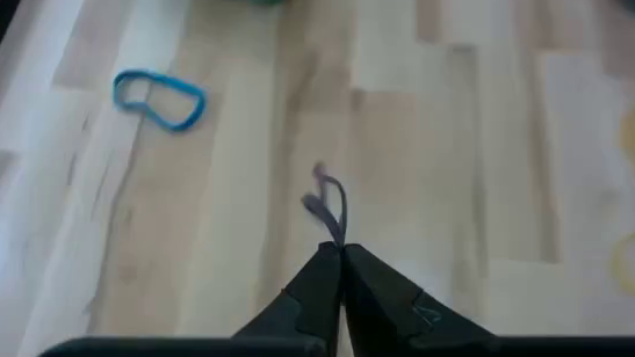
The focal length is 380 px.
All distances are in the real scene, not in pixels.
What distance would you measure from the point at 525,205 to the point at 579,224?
0.03 metres

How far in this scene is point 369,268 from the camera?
8.7 cm

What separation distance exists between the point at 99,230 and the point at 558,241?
0.28 meters

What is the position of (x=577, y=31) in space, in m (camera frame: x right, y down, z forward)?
(0.191, -0.108, 0.284)

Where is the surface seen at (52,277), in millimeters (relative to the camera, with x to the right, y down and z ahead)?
(-161, 60, 219)

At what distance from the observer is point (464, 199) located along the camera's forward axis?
23.6 centimetres

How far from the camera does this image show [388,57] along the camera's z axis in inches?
10.90

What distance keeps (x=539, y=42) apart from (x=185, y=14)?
10.50 inches

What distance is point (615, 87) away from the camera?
0.870ft

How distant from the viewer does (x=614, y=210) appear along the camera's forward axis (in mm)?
232

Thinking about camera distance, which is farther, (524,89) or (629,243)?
(524,89)

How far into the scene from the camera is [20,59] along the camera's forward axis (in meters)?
0.28

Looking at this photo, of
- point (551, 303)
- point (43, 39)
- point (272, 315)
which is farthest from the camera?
point (43, 39)

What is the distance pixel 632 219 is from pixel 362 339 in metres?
0.23

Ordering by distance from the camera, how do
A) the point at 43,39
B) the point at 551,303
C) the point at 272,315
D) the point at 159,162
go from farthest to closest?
1. the point at 43,39
2. the point at 159,162
3. the point at 551,303
4. the point at 272,315

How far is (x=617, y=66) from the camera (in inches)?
10.70

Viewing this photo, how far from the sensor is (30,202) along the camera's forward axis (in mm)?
237

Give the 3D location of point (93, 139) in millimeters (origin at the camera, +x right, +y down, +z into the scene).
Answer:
(-154, -27, 254)

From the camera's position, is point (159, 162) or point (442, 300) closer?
point (442, 300)

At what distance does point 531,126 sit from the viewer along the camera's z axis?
0.26m

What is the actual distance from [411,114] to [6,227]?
274mm

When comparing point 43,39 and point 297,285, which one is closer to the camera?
point 297,285

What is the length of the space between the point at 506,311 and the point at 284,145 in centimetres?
16.6
